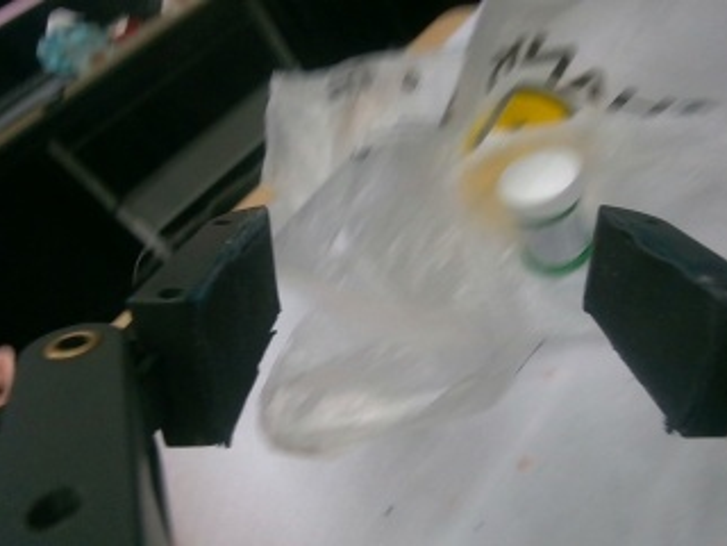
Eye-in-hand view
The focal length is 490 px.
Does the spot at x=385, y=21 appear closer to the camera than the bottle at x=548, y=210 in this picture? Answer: no
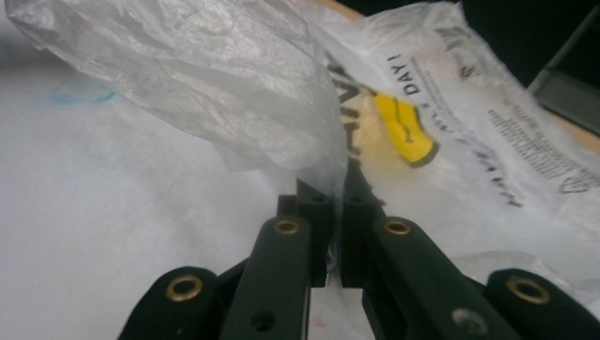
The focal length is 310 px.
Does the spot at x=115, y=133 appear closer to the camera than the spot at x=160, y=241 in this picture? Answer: no
